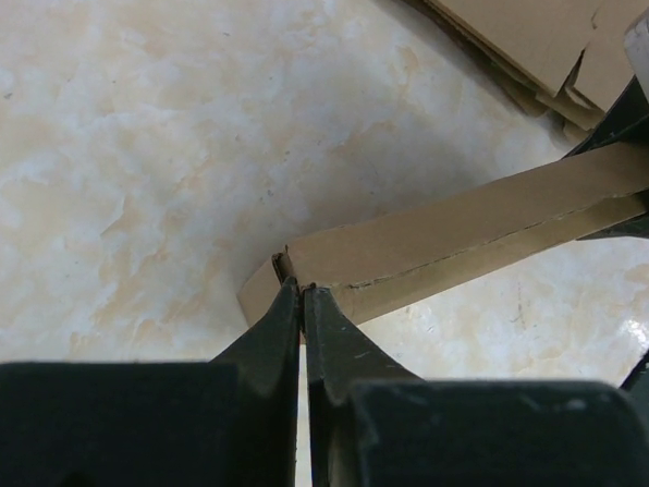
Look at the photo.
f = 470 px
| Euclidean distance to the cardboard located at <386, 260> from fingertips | 2.8 cm. |
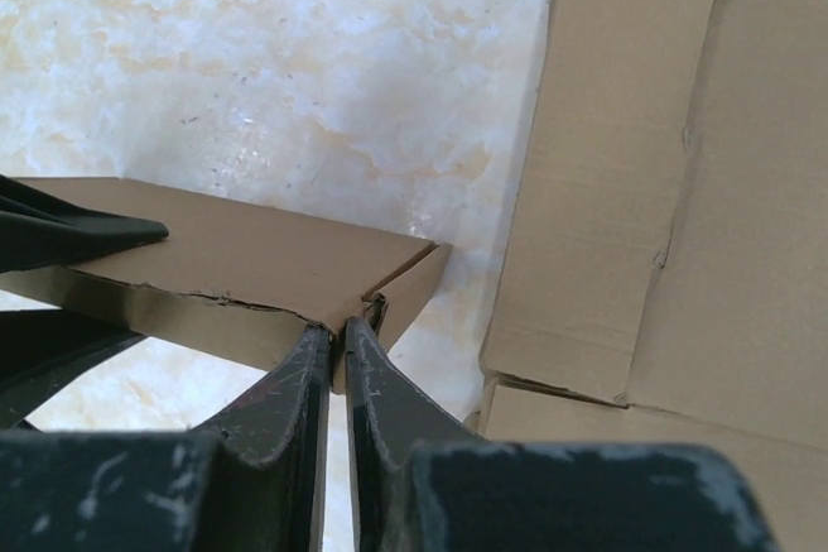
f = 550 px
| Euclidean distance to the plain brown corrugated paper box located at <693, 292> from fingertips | 16.3 cm. |
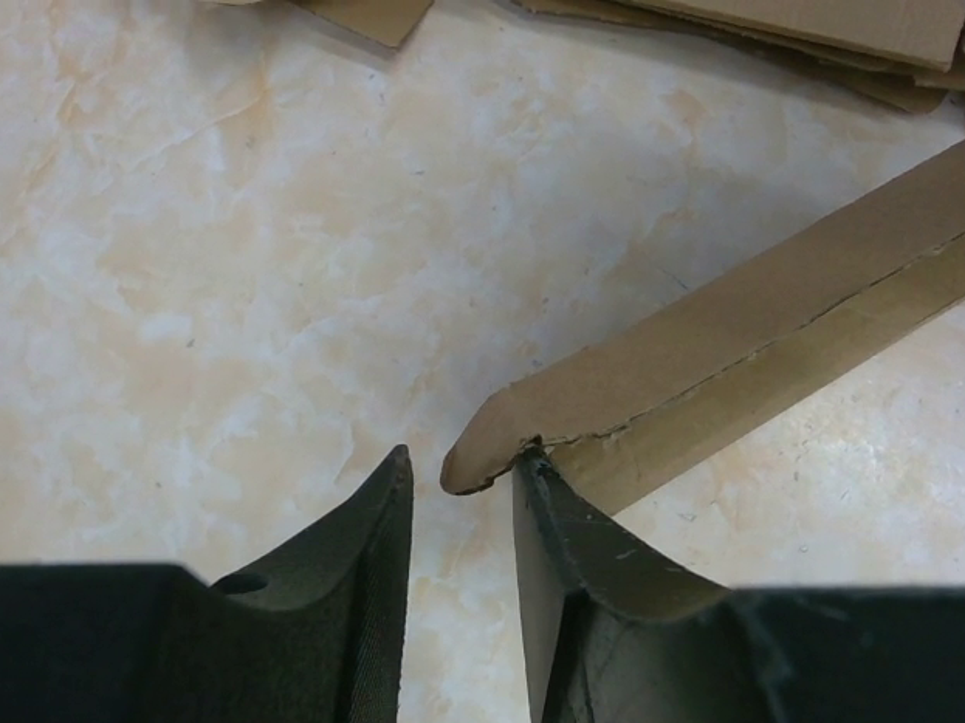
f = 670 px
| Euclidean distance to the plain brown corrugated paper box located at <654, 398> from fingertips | 4.3 cm. |
